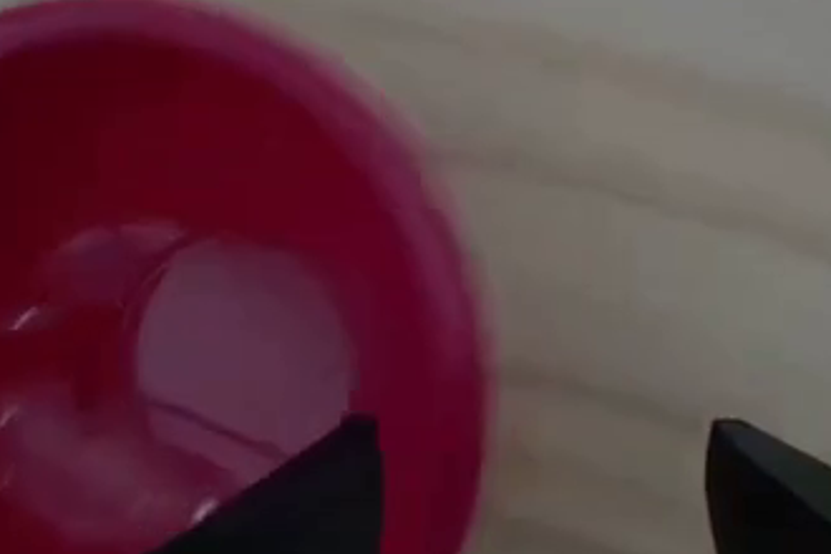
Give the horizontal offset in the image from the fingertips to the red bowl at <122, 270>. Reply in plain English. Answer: Relative to the jaws, the side-to-side position of the red bowl is 3.0 in left.
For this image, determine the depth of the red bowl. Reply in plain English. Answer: The picture puts the red bowl at a depth of 6.2 in.
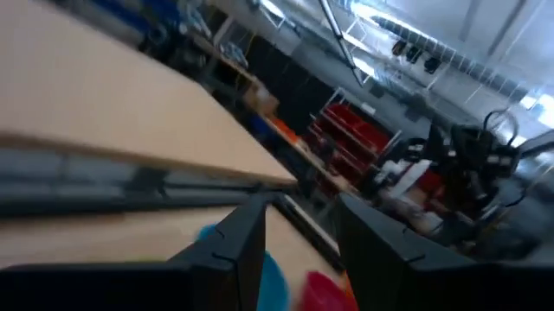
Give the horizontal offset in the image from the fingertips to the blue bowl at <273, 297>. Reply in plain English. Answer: Relative to the jaws, the side-to-side position of the blue bowl is 0.7 in left.
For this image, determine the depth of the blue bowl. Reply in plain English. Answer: The picture puts the blue bowl at a depth of 15.1 in.
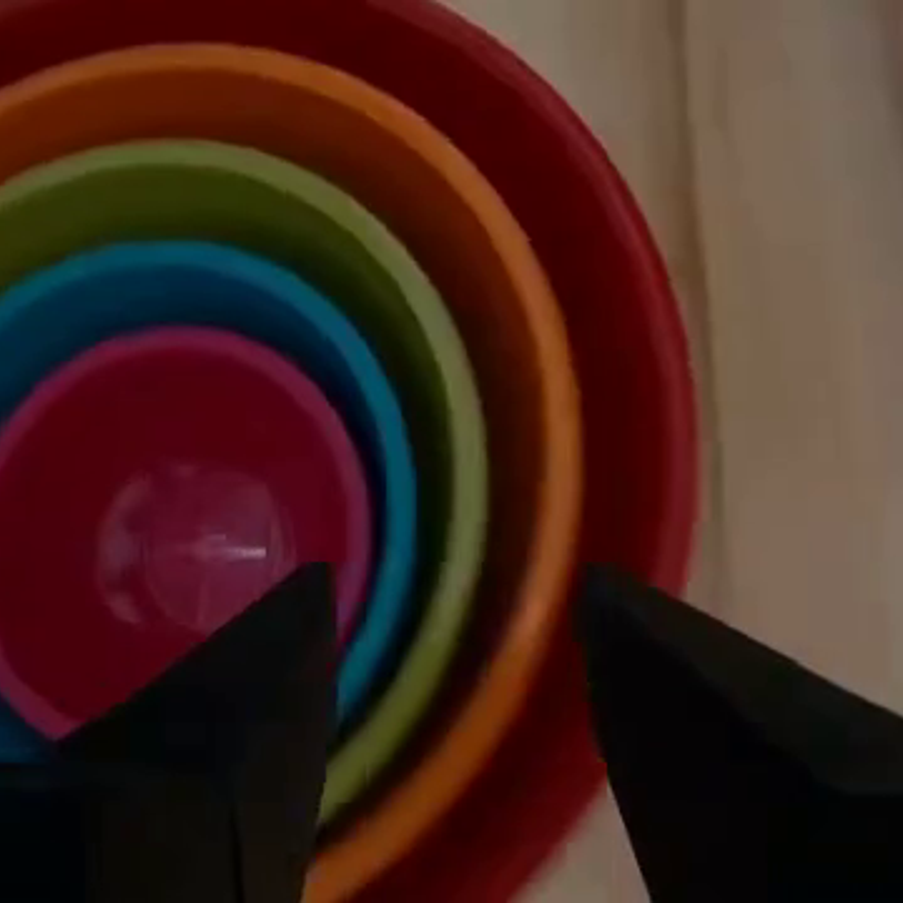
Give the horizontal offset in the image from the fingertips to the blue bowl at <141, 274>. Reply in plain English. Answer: Relative to the jaws, the side-to-side position of the blue bowl at <141, 274> is 2.8 in left.
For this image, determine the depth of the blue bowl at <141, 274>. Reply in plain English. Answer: The picture puts the blue bowl at <141, 274> at a depth of 8.6 in.
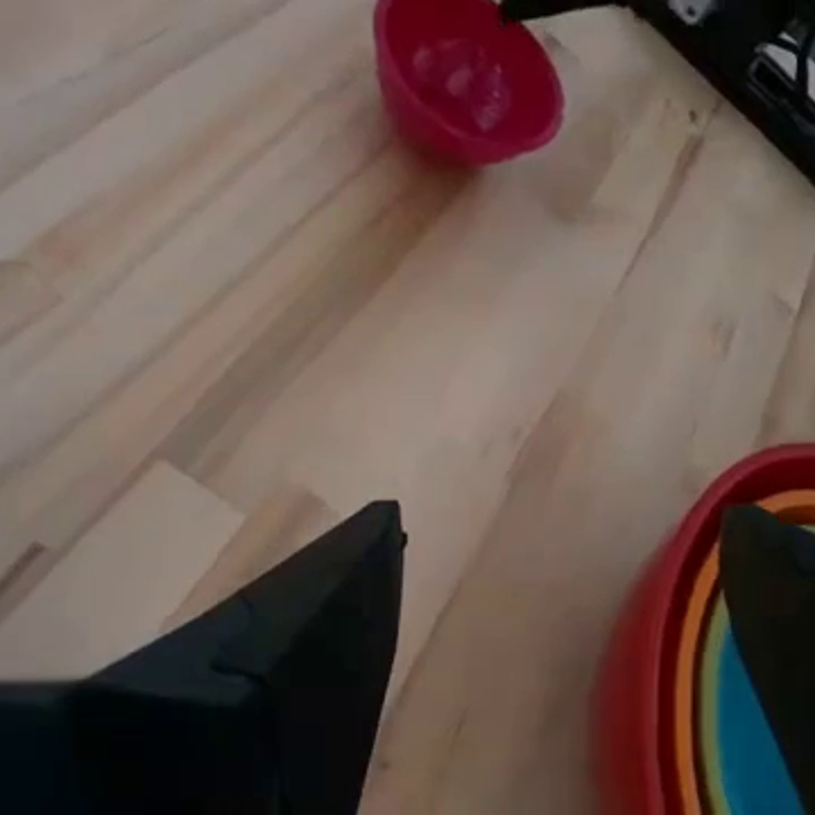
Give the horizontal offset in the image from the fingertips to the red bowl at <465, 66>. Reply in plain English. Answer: Relative to the jaws, the side-to-side position of the red bowl at <465, 66> is 1.6 in left.
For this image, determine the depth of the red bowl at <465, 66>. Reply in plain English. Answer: The picture puts the red bowl at <465, 66> at a depth of 17.0 in.
